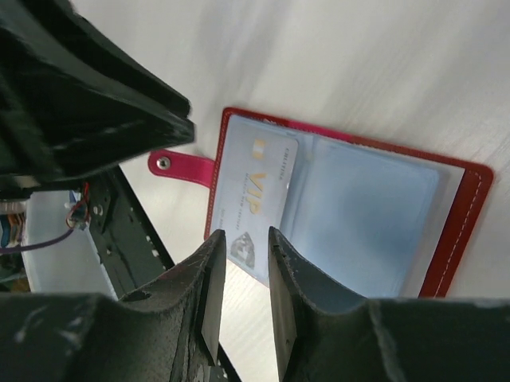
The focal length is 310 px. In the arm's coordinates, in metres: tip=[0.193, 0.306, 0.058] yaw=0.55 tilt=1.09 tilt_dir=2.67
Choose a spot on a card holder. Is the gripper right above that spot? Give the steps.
Card holder: pixel (381, 214)
Going straight down, the gripper lands at: (293, 229)
Error right in the picture ≈ 0.050 m
Error up in the picture ≈ 0.012 m
Picture right, in the arm's axes = (cos(yaw), sin(yaw)) = (cos(0.55), sin(0.55)) = (0.853, 0.523)
Picture up, in the arm's axes = (-sin(yaw), cos(yaw)) = (-0.523, 0.853)
Move = error right · picture right + error up · picture up = 0.050 · (0.853, 0.523) + 0.012 · (-0.523, 0.853) = (0.036, 0.036) m
Goal = tip + move = (0.193, 0.306) + (0.036, 0.036) = (0.229, 0.342) m
Distance to move = √(0.036² + 0.036²) = 0.051 m
Lined up (within 0.02 m)? 0.051 ≥ 0.02, so no
